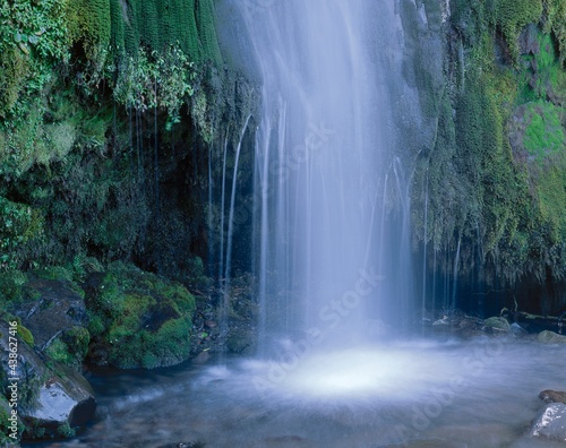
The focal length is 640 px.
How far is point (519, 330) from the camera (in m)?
12.078
